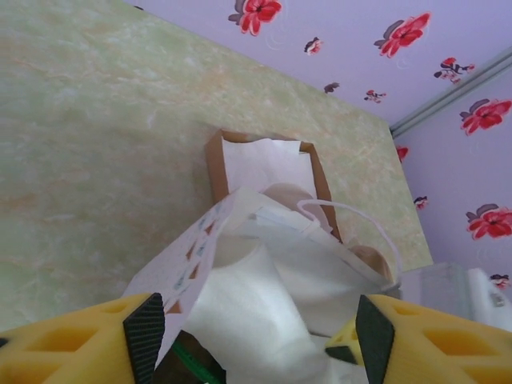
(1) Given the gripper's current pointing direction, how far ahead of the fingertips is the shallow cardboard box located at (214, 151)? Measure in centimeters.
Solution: 40.1
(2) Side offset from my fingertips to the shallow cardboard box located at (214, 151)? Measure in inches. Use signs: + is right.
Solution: -3.0
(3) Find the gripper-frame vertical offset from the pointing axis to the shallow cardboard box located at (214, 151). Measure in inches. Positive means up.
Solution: -4.6
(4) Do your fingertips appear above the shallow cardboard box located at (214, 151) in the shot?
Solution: no
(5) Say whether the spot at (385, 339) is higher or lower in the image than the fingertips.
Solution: lower
